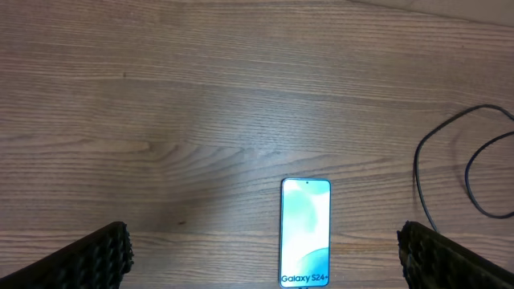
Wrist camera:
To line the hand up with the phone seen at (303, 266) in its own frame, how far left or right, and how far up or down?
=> right by 6.7cm and down by 25.1cm
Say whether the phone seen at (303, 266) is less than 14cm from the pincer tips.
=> no
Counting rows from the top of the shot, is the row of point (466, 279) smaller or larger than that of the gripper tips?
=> larger
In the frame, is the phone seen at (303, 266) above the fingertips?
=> no
